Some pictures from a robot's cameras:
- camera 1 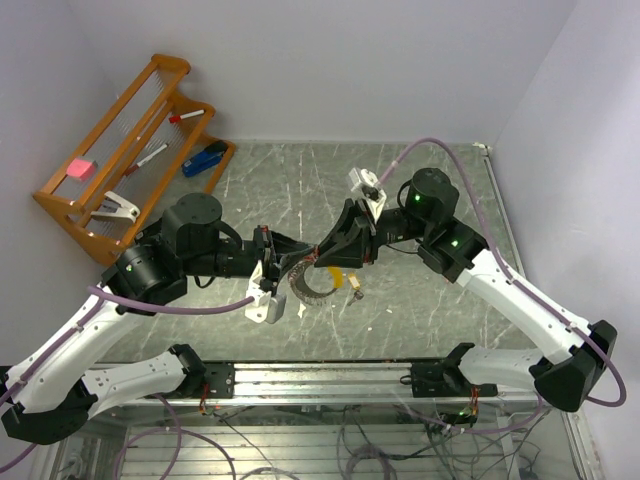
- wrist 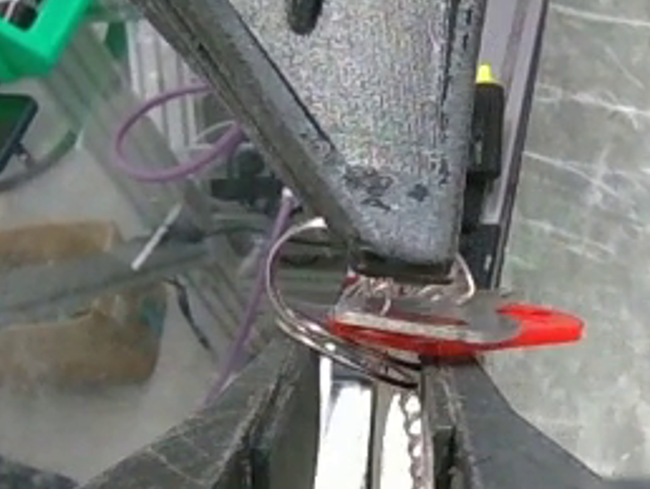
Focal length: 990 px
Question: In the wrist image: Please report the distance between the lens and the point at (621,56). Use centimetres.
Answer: 66.4 cm

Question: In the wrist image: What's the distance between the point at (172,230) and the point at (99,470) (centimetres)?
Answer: 17.5 cm

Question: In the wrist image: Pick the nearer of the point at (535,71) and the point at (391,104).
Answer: The point at (391,104)

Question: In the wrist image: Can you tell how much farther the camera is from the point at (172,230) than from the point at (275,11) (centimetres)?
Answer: 56.2 cm

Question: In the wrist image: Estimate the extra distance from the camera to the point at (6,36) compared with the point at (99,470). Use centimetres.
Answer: 19.9 cm

